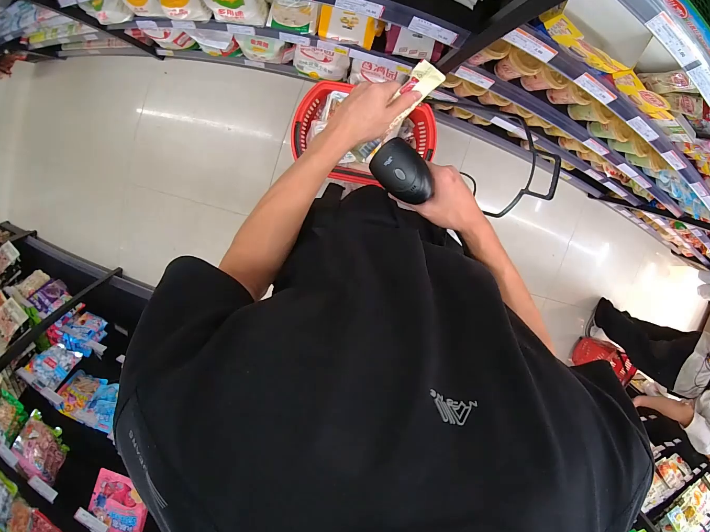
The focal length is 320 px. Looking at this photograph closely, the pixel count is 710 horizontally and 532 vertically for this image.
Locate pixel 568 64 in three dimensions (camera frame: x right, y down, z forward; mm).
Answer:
(356, -356, 385)

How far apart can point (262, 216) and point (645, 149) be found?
931 millimetres

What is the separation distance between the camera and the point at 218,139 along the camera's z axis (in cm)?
117.9

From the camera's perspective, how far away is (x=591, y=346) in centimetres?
152.2

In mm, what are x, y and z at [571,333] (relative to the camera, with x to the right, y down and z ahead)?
(1331, 440, 1645)

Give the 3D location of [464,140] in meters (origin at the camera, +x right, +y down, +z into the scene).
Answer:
(0.463, -0.549, 1.265)

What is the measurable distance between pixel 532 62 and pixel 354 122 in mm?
456

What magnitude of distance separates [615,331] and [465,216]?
172.8 cm

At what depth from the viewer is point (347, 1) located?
0.45 metres

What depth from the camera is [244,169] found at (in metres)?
1.34

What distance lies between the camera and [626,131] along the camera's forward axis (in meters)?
0.52

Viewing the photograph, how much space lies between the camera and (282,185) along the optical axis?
39.1cm

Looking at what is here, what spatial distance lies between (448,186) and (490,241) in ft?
0.30

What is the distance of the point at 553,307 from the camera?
1.59 meters

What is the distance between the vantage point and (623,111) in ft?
1.36

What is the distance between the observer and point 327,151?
388 millimetres
